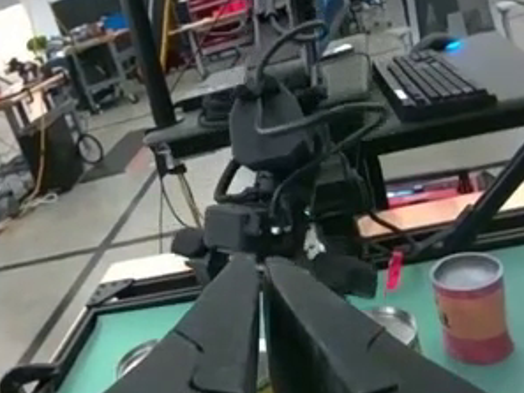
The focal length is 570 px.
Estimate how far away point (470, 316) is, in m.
0.514
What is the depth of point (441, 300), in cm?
53.1
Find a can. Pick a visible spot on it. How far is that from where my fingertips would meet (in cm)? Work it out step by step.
Where the fingertips would meet: pixel (261, 281), depth ≈ 11.0 cm
Can: pixel (468, 274), depth ≈ 53.5 cm
Forward = object depth - fingertip depth = 53.5 - 11.0 = 42.5 cm
Right of the fingertips ≈ 23.5 cm
Down from the fingertips ≈ 6.8 cm
Straight-line distance = sqrt(forward^2 + right^2 + down^2) = sqrt(42.5^2 + 23.5^2 + 6.8^2) = 49.0 cm
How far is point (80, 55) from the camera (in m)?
5.672
